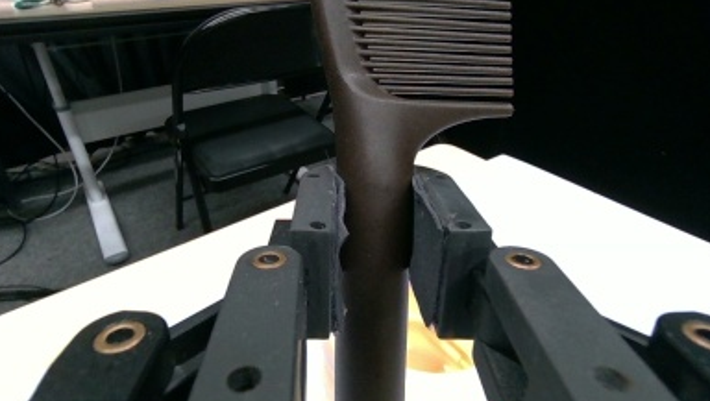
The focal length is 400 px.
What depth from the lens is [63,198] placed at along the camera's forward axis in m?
1.53

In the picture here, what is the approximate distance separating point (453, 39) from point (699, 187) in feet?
3.39

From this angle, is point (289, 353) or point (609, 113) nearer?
point (289, 353)

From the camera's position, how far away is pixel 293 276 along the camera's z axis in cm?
6.9

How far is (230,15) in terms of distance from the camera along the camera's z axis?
744 mm

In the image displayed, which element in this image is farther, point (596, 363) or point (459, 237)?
point (459, 237)

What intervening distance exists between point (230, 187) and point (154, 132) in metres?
1.15

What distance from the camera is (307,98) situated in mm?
2413

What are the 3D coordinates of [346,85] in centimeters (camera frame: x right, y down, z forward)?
(-0.2, -2.8, 9.8)

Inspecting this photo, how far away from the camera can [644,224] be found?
0.44 meters

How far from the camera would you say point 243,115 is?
1167 mm

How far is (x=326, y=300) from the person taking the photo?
8.2cm

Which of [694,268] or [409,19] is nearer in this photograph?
[409,19]

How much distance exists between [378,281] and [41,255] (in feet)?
5.18

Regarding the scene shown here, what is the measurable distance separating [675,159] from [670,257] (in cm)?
64.3

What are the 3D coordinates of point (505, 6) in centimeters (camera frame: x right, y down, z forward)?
(3.8, -4.9, 10.0)

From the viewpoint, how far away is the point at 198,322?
0.07 metres

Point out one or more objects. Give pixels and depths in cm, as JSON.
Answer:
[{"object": "dark brown comb", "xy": [374, 163], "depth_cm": 9.9}]
